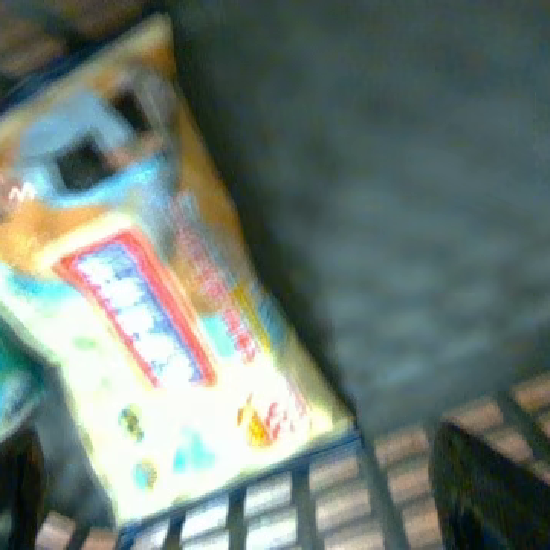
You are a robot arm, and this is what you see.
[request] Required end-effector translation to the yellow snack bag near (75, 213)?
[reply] You'd move 6.4 centimeters left, 0.9 centimeters up and 11.4 centimeters forward.
